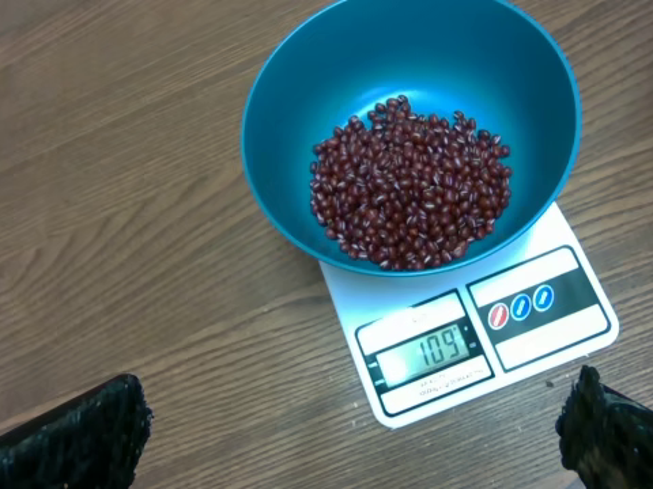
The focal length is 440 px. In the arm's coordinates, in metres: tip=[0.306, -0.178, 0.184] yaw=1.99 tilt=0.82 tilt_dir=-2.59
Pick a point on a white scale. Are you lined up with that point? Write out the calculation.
White scale: pixel (457, 332)
Where the gripper would land if it went straight down: (403, 407)
Error right in the picture ≈ 0.033 m
Error up in the picture ≈ 0.043 m
Picture right, in the arm's axes = (cos(yaw), sin(yaw)) = (cos(1.99), sin(1.99)) = (-0.407, 0.913)
Picture up, in the arm's axes = (-sin(yaw), cos(yaw)) = (-0.913, -0.407)
Move = error right · picture right + error up · picture up = 0.033 · (-0.407, 0.913) + 0.043 · (-0.913, -0.407) = (-0.053, 0.013) m
Goal = tip + move = (0.306, -0.178) + (-0.053, 0.013) = (0.253, -0.165) m
Length of the move = √((-0.053)² + 0.013²) = 0.055 m
Lined up (within 0.02 m)? 0.055 ≥ 0.02, so no
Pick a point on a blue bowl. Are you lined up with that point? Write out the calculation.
Blue bowl: pixel (463, 55)
Where the gripper would land if it went straight down: (403, 407)
Error right in the picture ≈ 0.045 m
Error up in the picture ≈ 0.201 m
Picture right, in the arm's axes = (cos(yaw), sin(yaw)) = (cos(1.99), sin(1.99)) = (-0.407, 0.913)
Picture up, in the arm's axes = (-sin(yaw), cos(yaw)) = (-0.913, -0.407)
Move = error right · picture right + error up · picture up = 0.045 · (-0.407, 0.913) + 0.201 · (-0.913, -0.407) = (-0.202, -0.041) m
Goal = tip + move = (0.306, -0.178) + (-0.202, -0.041) = (0.104, -0.219) m
Length of the move = √((-0.202)² + (-0.041)²) = 0.206 m
Lined up (within 0.02 m)? 0.206 ≥ 0.02, so no
